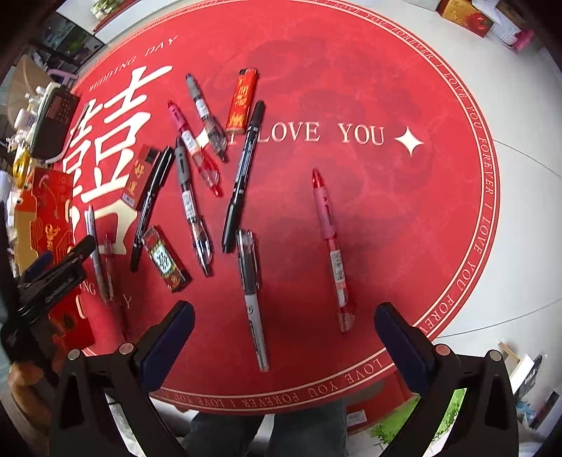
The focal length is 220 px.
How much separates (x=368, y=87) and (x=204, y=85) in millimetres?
175

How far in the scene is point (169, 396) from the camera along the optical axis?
0.206m

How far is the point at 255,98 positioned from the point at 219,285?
18.3 centimetres

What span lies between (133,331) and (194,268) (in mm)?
142

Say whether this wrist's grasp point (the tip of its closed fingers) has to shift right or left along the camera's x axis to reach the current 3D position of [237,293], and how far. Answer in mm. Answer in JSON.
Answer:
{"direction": "left", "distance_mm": 41}

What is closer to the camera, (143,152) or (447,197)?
(447,197)

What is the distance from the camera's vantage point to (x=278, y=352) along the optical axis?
7.16 inches

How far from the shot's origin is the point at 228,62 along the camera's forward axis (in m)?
0.182

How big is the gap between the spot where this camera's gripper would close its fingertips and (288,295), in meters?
0.052

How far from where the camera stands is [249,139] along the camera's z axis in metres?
0.171

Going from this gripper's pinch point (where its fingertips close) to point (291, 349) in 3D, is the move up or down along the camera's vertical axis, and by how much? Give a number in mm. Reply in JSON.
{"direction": "down", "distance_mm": 64}

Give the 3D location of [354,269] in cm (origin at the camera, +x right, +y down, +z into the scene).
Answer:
(5.9, 2.5, 17.0)

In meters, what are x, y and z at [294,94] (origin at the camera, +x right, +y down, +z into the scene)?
(0.011, -0.138, 0.173)

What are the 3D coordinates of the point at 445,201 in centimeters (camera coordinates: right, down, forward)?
(14.8, -3.4, 15.4)

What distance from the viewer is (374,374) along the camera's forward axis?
168mm

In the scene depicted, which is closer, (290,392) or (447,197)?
(447,197)

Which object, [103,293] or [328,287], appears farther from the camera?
[103,293]

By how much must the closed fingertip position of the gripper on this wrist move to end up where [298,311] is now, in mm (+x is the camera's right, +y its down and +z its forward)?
(13, 26, 49)

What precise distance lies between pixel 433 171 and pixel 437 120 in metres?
0.059

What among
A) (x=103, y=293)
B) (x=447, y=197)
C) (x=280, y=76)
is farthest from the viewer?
(x=103, y=293)

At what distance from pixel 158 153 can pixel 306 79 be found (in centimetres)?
16.9

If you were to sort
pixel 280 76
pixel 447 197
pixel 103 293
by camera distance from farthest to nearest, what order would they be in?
pixel 103 293, pixel 280 76, pixel 447 197

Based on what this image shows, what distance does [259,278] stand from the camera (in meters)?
0.183

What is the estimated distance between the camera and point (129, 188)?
19.3 centimetres

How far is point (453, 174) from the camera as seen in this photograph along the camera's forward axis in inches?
5.96

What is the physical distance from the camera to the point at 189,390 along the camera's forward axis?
0.200 m

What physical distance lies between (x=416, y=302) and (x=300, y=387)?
0.138 m
